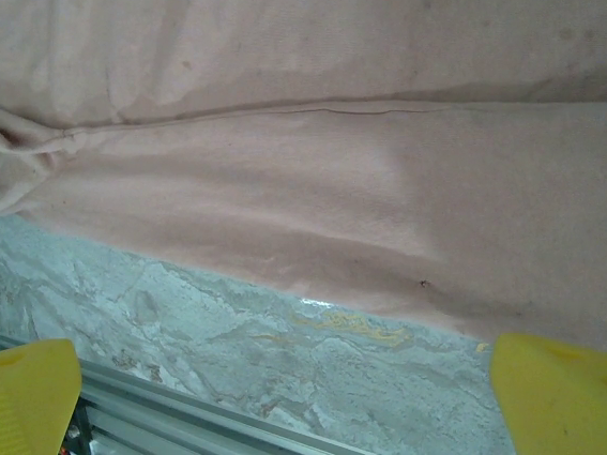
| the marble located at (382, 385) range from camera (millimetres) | 239 |
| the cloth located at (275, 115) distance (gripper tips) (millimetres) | 170 |
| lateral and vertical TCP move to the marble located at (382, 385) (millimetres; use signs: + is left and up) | [-58, -127] |
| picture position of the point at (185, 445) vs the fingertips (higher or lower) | lower |
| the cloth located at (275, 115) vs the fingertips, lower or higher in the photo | higher |
